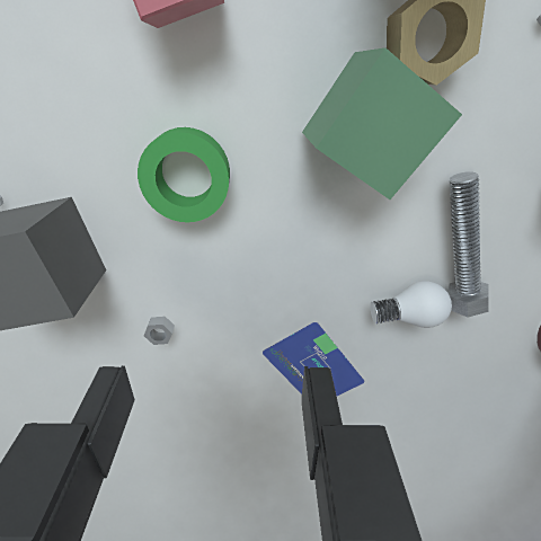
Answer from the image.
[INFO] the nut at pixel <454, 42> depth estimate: 17.8 centimeters
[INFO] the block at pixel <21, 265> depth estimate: 18.6 centimeters
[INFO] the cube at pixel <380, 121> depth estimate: 16.2 centimeters
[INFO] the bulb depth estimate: 24.2 centimeters
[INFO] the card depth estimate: 29.6 centimeters
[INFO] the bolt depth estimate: 22.9 centimeters
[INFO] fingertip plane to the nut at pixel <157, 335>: 11.8 centimeters
